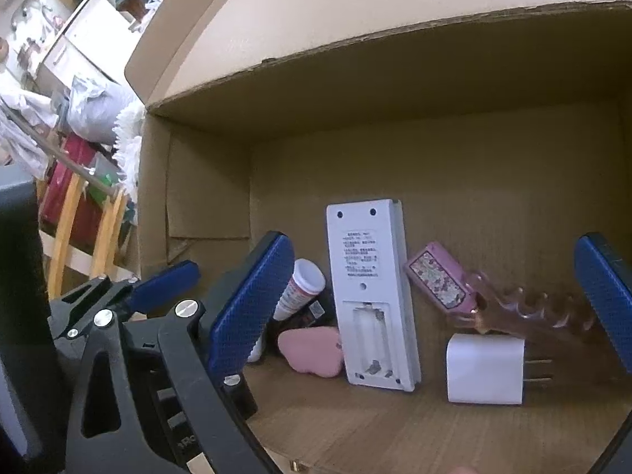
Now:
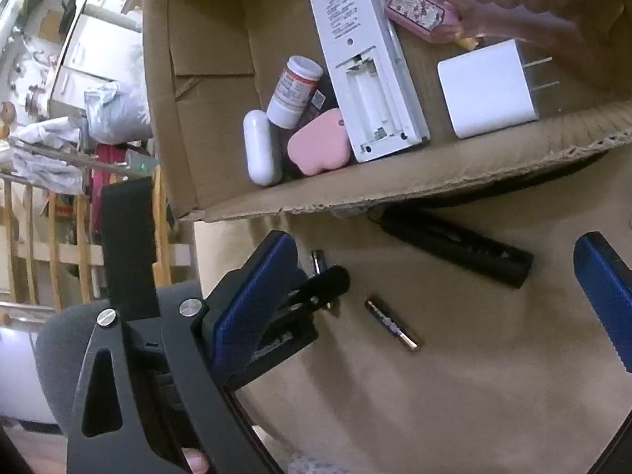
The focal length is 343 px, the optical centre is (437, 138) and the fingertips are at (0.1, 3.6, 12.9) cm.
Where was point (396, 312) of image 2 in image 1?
out of view
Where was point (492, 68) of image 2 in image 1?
[496, 362]
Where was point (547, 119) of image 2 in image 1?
[527, 407]
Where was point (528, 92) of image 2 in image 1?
[522, 382]
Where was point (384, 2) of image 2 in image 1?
[406, 259]
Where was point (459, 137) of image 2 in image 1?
[449, 400]
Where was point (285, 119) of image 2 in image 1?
[279, 314]
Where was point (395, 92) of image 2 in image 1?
[400, 348]
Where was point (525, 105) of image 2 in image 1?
[514, 395]
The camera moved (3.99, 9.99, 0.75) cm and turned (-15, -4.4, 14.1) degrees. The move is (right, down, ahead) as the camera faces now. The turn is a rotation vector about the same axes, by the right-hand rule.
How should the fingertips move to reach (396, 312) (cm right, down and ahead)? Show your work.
Match in image 1: out of view, so can't triangulate
Estimated depth ≈ 18.5 cm
Right of the camera ≈ -2.4 cm
Down from the camera ≈ 10.4 cm
Offset = (right, down, depth) − fingertips = (-2.4, 10.4, 18.5) − (0.1, 3.6, 12.9) = (-2.5, 6.8, 5.6) cm
If I closed now, would that point be between the fingertips? no
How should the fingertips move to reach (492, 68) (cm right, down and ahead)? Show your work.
Match in image 1: (496, 362)
Lens distortion: too large to triangulate
Estimated depth ≈ 16.0 cm
Right of the camera = (x − centre x) × depth / focal length = (492 − 437) × 16.0 / 343 = 2.6 cm
Down from the camera = (y − centre y) × depth / focal length = (68 − 138) × 16.0 / 343 = -3.3 cm
Offset = (right, down, depth) − fingertips = (2.6, -3.3, 16.0) − (0.1, 3.6, 12.9) = (2.5, -6.9, 3.1) cm
If I closed now, would that point be between the fingertips? no
